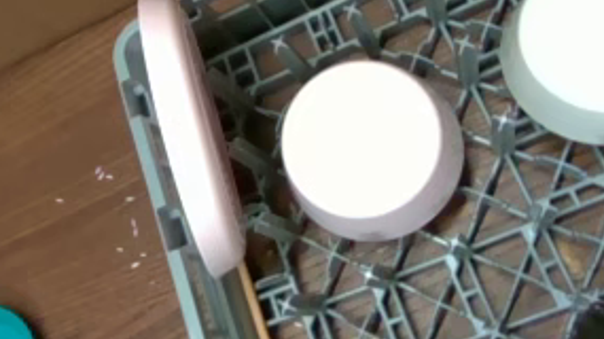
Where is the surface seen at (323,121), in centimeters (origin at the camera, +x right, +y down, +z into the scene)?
(1.2, -3.0, 42.7)

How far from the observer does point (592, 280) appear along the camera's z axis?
44.9cm

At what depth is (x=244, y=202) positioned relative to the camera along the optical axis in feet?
1.68

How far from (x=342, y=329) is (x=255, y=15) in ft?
0.76

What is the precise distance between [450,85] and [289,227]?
153mm

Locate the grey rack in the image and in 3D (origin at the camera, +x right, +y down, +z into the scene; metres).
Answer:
[482, 325], at (0.113, 0.097, 0.460)

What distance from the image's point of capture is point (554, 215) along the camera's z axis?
0.46 meters

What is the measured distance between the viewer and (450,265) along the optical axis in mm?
469

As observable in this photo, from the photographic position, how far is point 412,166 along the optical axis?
410 millimetres

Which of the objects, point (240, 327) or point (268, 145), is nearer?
point (240, 327)

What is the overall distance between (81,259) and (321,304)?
209 millimetres

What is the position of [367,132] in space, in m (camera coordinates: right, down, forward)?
(0.039, -0.023, 0.419)

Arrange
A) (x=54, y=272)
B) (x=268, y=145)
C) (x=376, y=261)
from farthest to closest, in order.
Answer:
(x=54, y=272) > (x=268, y=145) > (x=376, y=261)

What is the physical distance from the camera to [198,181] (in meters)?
0.36

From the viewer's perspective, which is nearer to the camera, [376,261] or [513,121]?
[513,121]

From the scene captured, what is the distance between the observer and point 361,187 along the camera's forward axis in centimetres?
41.5

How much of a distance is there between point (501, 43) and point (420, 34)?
0.06 meters

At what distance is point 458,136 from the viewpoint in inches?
17.31
